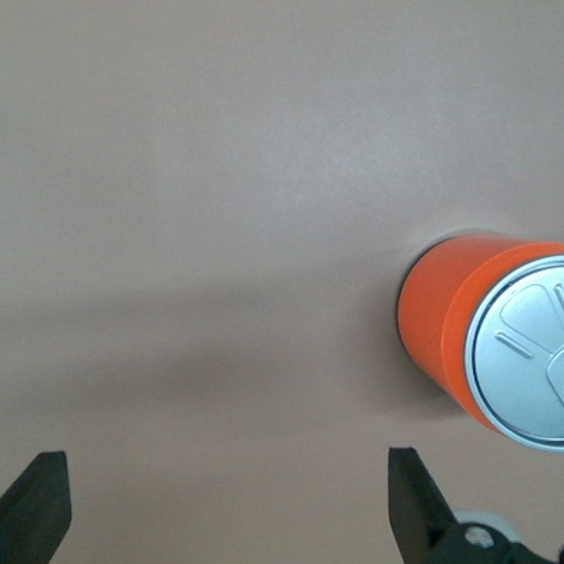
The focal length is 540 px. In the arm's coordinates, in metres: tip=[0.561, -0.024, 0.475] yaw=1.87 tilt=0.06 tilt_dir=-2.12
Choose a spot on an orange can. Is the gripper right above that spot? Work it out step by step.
Orange can: pixel (536, 333)
Going straight down, the gripper lands at: (268, 280)
Gap right in the image ≈ 0.225 m
Gap up in the image ≈ -0.024 m
Image right, in the arm's axes = (cos(yaw), sin(yaw)) = (cos(1.87), sin(1.87)) = (-0.295, 0.956)
Image up, in the arm's axes = (-sin(yaw), cos(yaw)) = (-0.956, -0.295)
Move = gap right * image right + gap up * image up = 0.225 * (-0.295, 0.956) + (-0.024) * (-0.956, -0.295) = (-0.043, 0.222) m
Goal = tip + move = (0.561, -0.024) + (-0.043, 0.222) = (0.518, 0.198) m
Length of the move = sqrt((-0.043)^2 + 0.222^2) = 0.226 m
Lined up (within 0.02 m)? 0.226 >= 0.02, so no
